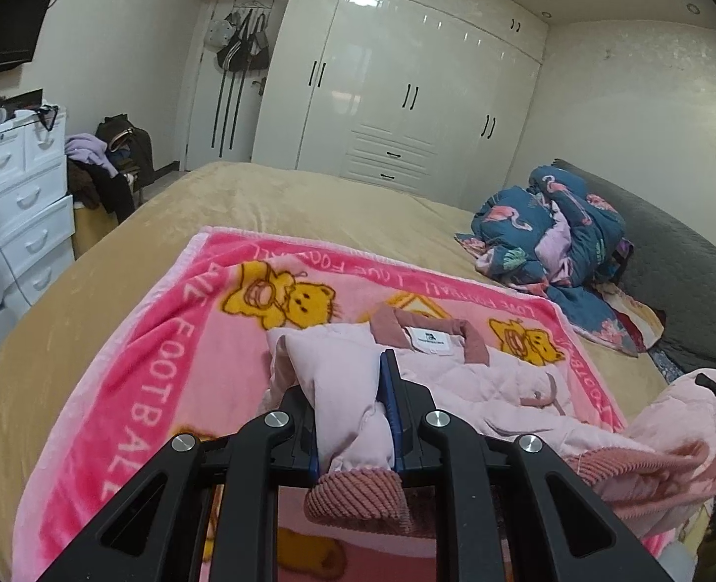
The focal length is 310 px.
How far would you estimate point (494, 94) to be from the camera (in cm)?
218.4

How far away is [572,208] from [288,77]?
221.6cm

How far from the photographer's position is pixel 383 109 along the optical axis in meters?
2.226

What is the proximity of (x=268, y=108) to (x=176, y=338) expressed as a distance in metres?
2.341

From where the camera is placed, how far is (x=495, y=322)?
2.323ft

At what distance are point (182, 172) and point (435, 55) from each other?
2.769 meters

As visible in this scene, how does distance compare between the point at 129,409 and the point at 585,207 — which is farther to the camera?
the point at 585,207

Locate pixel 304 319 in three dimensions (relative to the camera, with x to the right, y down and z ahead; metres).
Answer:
(-0.096, 0.051, 0.546)

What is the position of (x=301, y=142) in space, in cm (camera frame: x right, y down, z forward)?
(-46.8, -124.0, 230.8)

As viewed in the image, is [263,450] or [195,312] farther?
[195,312]

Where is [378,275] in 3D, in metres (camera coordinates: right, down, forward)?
(0.049, -0.039, 0.741)

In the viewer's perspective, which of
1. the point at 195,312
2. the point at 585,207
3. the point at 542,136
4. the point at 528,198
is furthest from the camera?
the point at 542,136

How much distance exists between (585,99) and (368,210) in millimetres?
2203

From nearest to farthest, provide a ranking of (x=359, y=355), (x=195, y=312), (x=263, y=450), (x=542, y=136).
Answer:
(x=263, y=450), (x=359, y=355), (x=195, y=312), (x=542, y=136)

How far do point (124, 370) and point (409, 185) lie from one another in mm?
2675

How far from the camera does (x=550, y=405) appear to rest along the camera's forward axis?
0.387 metres

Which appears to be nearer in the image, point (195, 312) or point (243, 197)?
point (195, 312)

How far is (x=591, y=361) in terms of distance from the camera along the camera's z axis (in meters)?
0.668

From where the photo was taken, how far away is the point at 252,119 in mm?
2600

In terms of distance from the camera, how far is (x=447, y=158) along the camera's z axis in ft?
8.292

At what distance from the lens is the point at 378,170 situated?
2530 mm

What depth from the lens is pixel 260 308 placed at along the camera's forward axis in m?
0.532

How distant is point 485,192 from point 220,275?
9.367ft
